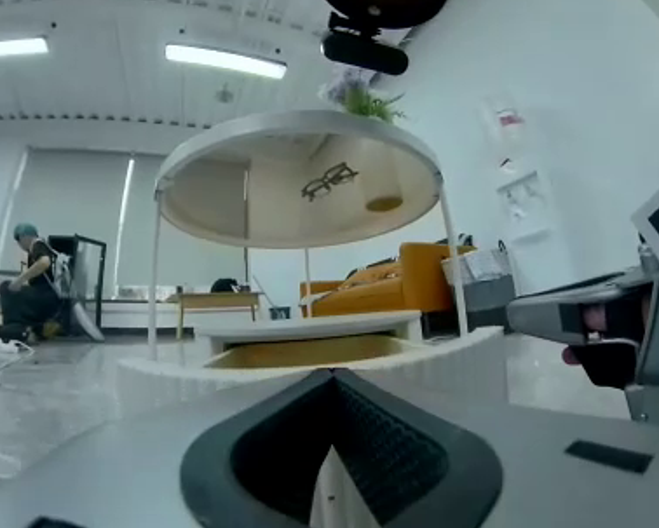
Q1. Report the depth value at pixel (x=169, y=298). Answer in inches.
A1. Its depth is about 116.3 in.

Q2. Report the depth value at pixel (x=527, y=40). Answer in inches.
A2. Its depth is about 44.6 in.

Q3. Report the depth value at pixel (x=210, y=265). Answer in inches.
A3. Its depth is about 133.2 in.

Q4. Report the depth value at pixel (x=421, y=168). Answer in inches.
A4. Its depth is about 15.5 in.

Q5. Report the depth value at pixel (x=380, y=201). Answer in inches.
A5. Its depth is about 22.2 in.

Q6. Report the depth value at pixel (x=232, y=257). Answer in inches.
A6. Its depth is about 139.2 in.

